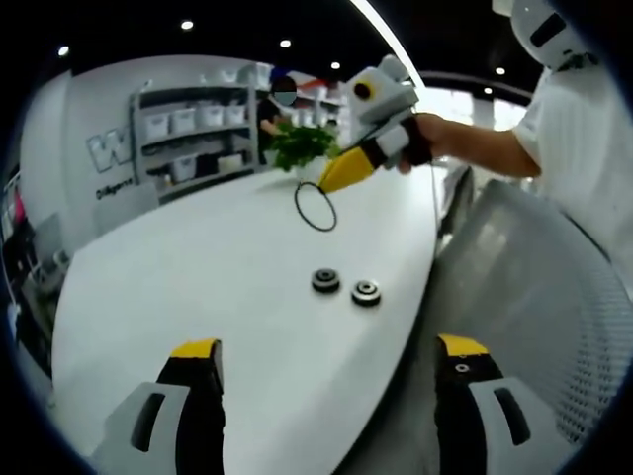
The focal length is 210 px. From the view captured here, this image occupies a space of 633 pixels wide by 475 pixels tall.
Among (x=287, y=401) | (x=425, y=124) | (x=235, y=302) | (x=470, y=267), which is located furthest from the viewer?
(x=235, y=302)

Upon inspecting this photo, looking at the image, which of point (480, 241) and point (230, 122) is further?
point (230, 122)

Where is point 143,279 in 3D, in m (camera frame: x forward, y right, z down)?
(0.325, -0.388, 0.080)

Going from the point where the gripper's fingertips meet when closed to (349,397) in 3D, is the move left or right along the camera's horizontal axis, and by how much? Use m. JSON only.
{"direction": "right", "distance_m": 0.022}

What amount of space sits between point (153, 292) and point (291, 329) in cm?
28.5

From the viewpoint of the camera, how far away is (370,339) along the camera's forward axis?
0.23 meters

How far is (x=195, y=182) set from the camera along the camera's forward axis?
1.87 m

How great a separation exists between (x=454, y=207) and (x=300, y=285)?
1027mm

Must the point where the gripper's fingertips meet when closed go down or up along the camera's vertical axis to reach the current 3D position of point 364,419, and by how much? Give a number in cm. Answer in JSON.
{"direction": "down", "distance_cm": 10.5}

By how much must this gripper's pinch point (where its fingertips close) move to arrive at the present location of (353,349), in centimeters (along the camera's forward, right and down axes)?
(10.1, 3.1, 6.4)

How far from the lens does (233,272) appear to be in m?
0.35

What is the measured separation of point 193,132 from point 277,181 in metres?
1.44

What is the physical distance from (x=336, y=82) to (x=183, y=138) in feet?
11.22

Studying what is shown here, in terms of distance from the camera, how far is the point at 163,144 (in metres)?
1.69

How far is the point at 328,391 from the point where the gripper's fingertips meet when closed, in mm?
105

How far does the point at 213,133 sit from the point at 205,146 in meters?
0.21

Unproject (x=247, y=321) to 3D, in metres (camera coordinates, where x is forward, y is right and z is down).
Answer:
(0.256, -0.102, 0.106)

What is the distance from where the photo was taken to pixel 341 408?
0.505 feet

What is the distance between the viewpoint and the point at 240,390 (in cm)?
16.8

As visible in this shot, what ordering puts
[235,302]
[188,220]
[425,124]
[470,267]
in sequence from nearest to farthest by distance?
1. [425,124]
2. [470,267]
3. [235,302]
4. [188,220]

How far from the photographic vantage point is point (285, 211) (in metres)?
0.63

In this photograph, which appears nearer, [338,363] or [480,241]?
[338,363]

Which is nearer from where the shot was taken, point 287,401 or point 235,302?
point 287,401

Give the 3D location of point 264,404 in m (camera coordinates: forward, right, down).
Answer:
(0.156, -0.058, 0.160)

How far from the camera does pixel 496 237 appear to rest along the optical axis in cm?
21.3

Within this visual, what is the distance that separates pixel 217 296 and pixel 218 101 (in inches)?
112.57

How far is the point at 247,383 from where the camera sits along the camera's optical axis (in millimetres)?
176
